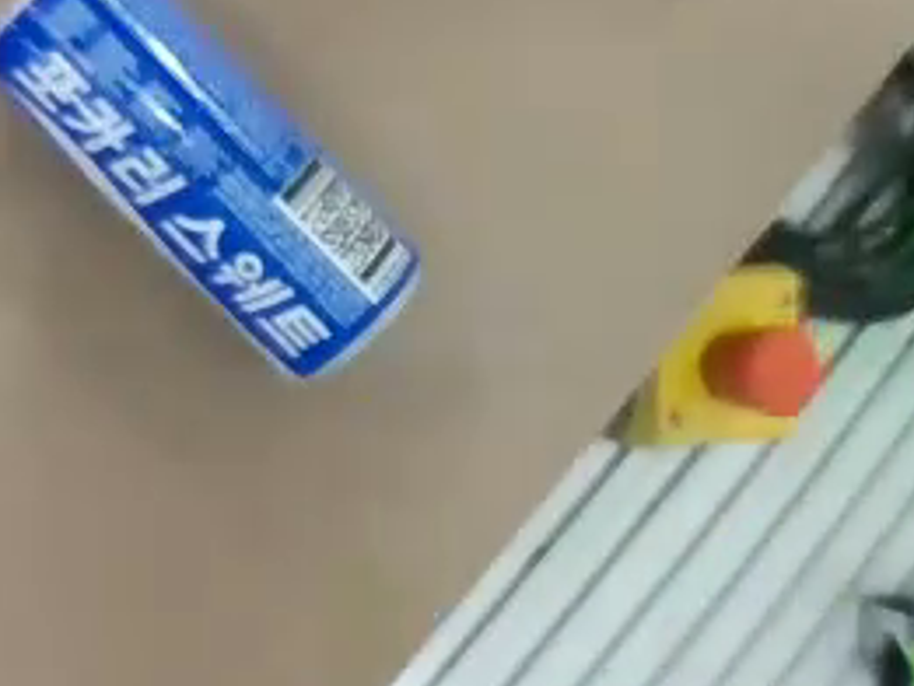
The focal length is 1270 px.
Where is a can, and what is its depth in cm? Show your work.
Location: (194, 204)
Edges: (138, 221), (272, 98)
Size in the image = √((272 − 138)² + (221 − 98)²) = 182 px
Physical size ≈ 5.0 cm
Distance from the camera = focal length × physical size / size in the image = 1270 × 5.0 / 182 = 34.9 cm
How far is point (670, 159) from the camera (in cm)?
42.6
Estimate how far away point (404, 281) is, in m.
0.35
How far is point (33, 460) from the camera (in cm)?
36.6
